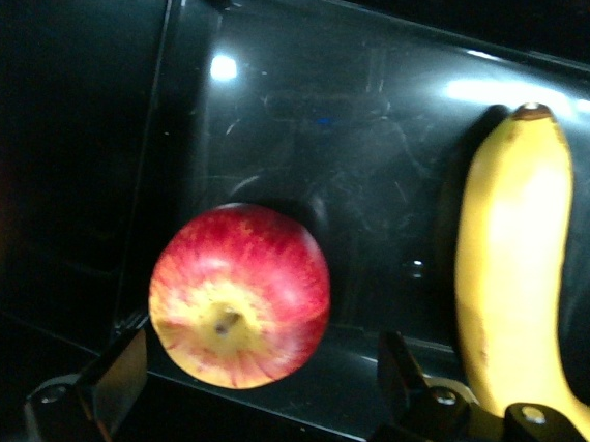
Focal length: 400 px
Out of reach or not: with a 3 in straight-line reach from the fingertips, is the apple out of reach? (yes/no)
No.
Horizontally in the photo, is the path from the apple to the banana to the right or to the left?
Right.
